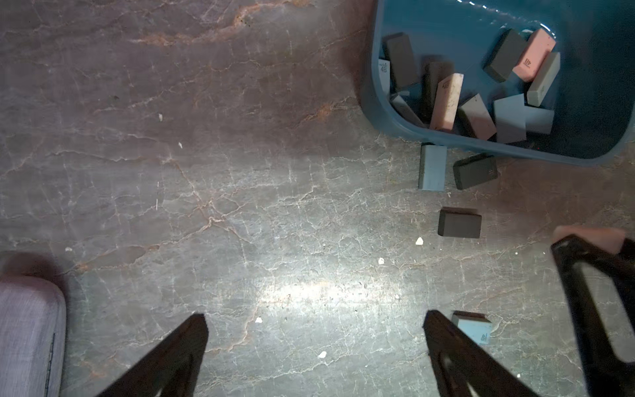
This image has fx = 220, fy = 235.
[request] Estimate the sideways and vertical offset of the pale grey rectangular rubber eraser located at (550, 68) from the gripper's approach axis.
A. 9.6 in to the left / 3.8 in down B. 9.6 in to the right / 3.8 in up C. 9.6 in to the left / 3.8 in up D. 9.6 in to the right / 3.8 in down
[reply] B. 9.6 in to the right / 3.8 in up
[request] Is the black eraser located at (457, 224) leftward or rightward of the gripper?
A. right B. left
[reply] A. right
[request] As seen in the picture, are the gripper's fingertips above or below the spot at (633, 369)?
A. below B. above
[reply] B. above
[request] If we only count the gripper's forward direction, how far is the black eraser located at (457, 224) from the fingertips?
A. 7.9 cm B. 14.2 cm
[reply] B. 14.2 cm
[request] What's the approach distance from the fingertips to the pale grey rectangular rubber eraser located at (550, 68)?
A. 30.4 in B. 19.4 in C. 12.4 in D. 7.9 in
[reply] D. 7.9 in
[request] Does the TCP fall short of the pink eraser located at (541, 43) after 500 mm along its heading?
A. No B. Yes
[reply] A. No
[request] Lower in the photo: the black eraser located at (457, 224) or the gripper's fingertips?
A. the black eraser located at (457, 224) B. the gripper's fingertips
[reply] B. the gripper's fingertips
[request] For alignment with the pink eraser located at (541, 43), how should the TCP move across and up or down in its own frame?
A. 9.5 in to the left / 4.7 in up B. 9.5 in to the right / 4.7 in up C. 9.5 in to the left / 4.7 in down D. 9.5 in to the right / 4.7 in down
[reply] B. 9.5 in to the right / 4.7 in up
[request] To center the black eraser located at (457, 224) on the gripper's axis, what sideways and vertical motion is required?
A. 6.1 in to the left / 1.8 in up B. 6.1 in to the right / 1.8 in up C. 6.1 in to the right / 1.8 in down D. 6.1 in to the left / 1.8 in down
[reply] C. 6.1 in to the right / 1.8 in down
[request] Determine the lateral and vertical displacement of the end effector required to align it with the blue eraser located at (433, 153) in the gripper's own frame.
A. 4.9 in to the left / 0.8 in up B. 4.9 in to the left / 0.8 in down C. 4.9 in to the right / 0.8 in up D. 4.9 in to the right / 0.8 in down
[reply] C. 4.9 in to the right / 0.8 in up
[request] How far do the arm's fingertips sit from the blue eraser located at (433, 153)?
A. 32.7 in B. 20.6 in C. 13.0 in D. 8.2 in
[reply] D. 8.2 in
